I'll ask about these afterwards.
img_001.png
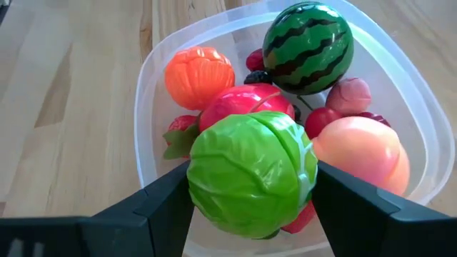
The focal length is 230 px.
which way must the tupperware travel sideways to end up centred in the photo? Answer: Right
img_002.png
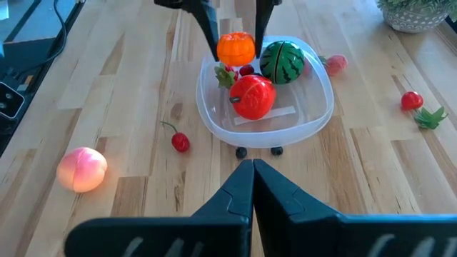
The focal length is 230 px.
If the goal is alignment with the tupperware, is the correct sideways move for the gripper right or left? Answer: Right
